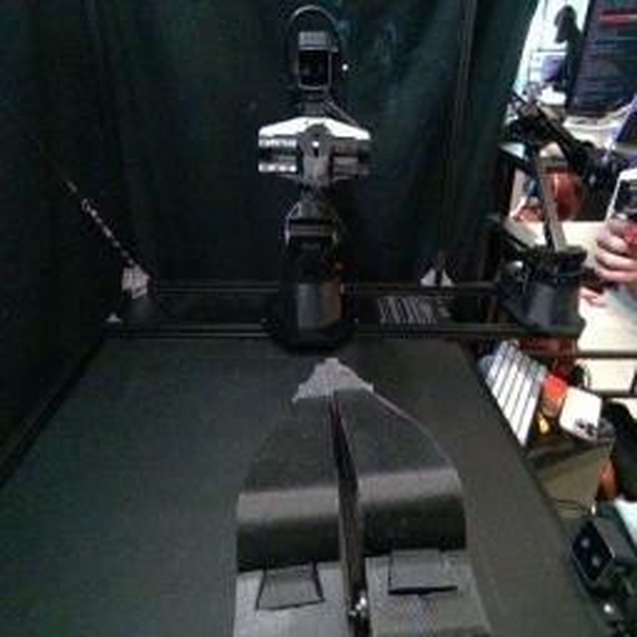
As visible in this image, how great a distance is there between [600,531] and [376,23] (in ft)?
2.608

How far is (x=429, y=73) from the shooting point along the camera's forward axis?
2.792ft

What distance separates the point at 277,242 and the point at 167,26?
427mm

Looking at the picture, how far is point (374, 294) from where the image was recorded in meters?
0.938

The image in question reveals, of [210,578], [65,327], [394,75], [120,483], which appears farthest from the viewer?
[394,75]

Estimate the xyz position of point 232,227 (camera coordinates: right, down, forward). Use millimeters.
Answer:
(-215, -180, 982)

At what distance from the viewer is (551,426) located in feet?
2.750

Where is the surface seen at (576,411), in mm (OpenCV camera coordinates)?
(571, 147, 852)

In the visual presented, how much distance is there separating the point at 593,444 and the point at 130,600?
2.928ft

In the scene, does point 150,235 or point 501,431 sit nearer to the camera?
point 501,431

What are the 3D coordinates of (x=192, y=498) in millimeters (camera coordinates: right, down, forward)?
(-159, 168, 494)

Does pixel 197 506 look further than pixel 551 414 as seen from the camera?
No

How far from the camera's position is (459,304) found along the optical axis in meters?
0.974

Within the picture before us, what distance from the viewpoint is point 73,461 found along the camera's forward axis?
21.48 inches

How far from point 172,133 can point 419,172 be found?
58.2cm

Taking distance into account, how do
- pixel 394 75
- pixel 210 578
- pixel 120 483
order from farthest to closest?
pixel 394 75 > pixel 120 483 > pixel 210 578

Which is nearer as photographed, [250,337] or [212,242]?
[250,337]

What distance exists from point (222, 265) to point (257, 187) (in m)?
0.179

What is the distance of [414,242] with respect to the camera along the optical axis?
98.8 cm

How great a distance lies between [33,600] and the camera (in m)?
0.405

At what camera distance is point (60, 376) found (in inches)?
26.74

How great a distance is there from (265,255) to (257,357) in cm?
32.6

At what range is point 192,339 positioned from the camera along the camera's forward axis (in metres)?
0.780
